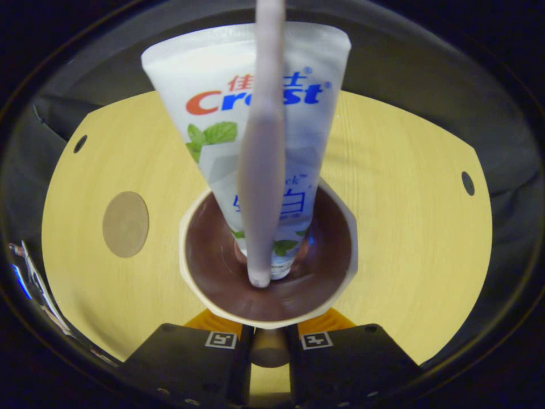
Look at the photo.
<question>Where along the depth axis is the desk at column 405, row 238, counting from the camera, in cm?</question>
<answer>About 17.5 centimetres</answer>
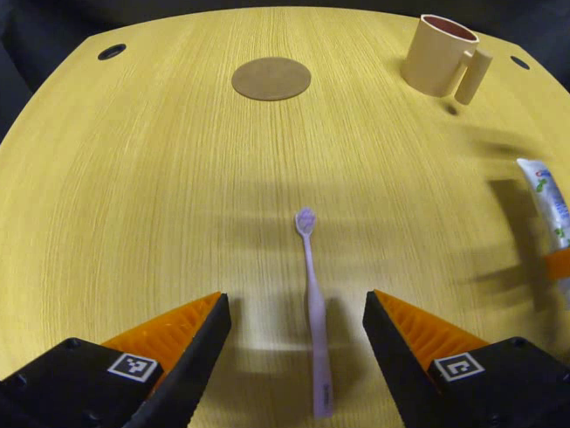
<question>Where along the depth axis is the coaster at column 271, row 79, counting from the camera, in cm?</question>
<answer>About 27.9 centimetres</answer>
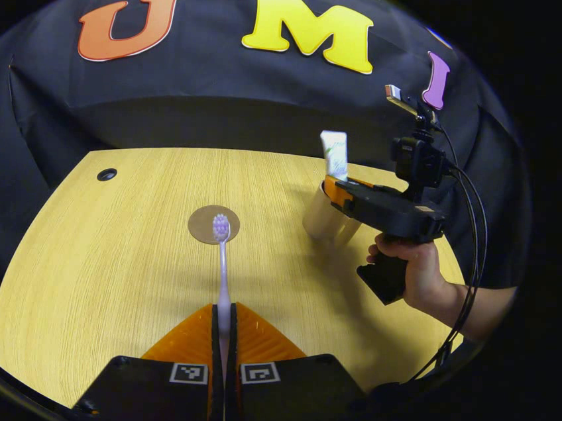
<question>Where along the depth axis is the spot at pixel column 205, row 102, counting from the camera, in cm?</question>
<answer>About 47.6 centimetres</answer>
